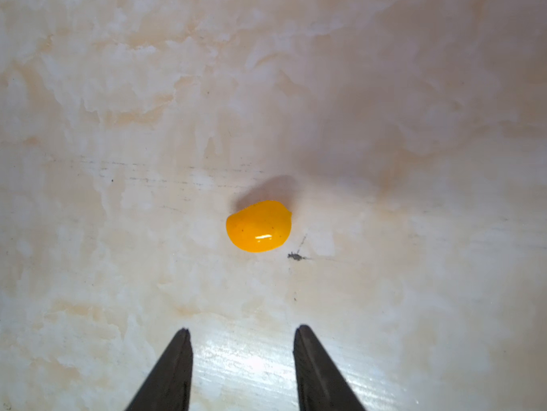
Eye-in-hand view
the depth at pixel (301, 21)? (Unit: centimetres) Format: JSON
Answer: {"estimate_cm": 15.8}
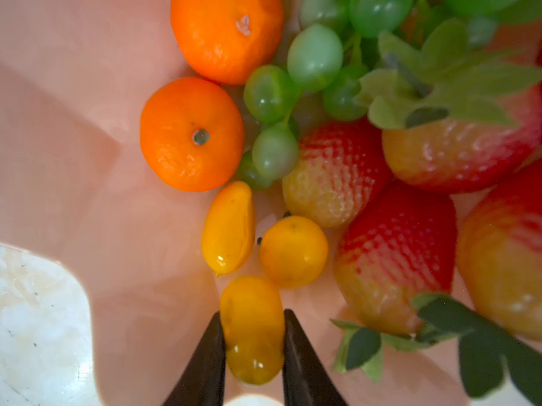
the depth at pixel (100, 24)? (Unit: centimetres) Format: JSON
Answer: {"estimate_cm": 8.2}
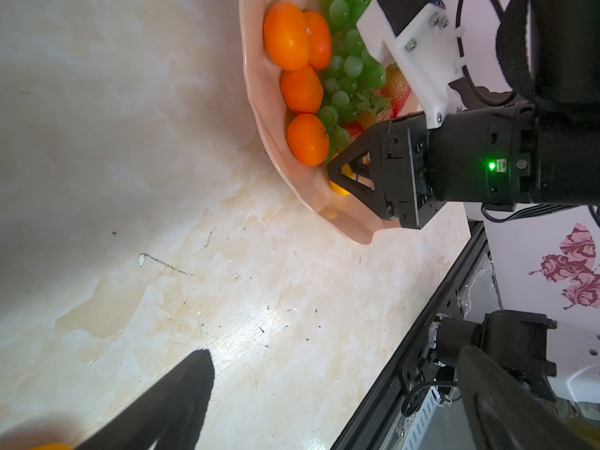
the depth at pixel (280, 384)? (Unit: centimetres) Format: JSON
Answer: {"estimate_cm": 23.5}
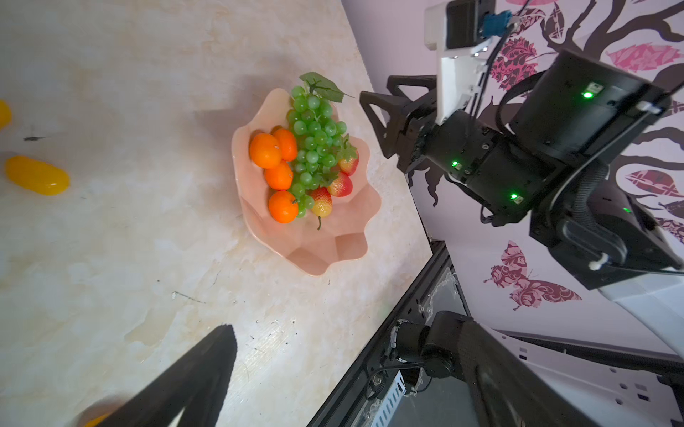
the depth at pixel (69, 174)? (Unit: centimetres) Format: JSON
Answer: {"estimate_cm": 22.1}
